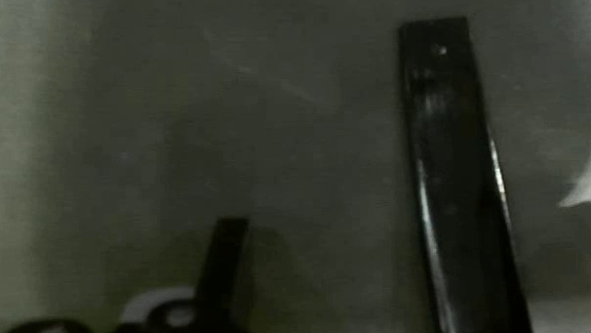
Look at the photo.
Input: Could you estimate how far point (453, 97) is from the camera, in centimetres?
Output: Maybe 16.2 centimetres.
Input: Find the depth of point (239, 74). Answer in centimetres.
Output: Depth: 16.1 centimetres.
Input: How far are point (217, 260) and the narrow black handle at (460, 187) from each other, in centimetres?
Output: Just about 5.8 centimetres.
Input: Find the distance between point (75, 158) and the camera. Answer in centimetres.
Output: Estimated at 15.8 centimetres.
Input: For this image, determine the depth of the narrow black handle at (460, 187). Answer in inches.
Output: That's 6.3 inches.
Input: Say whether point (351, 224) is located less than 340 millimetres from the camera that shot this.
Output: Yes
